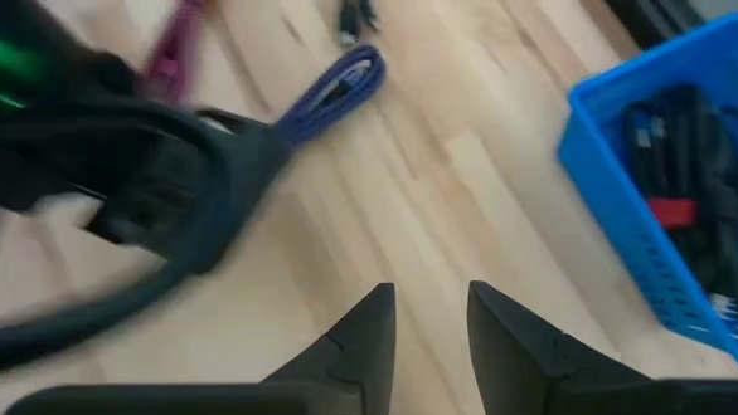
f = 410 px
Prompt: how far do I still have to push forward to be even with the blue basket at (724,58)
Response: 151 mm from the fingertips.

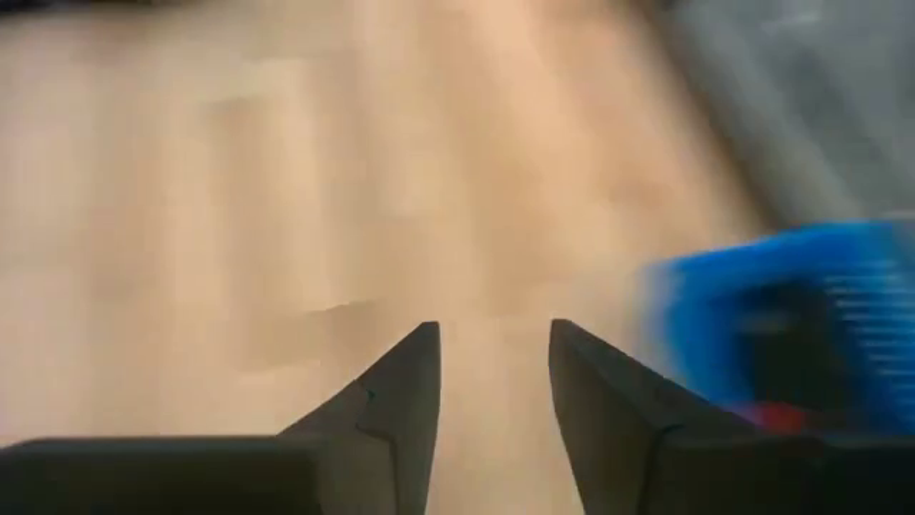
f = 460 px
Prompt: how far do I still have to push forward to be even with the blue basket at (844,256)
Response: 121 mm from the fingertips.

